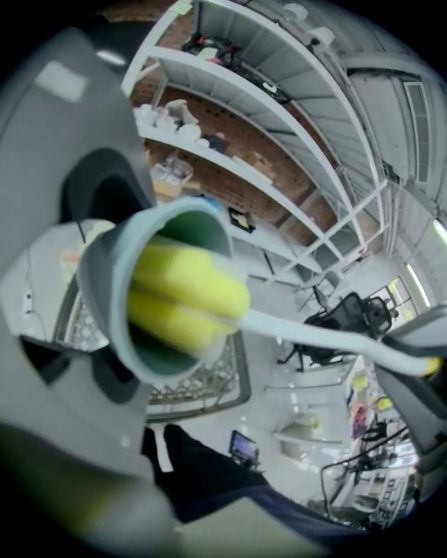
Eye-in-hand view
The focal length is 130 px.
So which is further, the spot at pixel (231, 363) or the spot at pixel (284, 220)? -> the spot at pixel (284, 220)
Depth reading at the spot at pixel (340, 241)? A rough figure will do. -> 178 centimeters
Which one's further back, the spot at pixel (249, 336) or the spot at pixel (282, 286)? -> the spot at pixel (282, 286)
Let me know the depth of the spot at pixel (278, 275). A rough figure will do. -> 174 centimeters
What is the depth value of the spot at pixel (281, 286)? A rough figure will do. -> 210 centimeters
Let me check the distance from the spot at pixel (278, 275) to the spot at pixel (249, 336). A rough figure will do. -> 96 centimeters
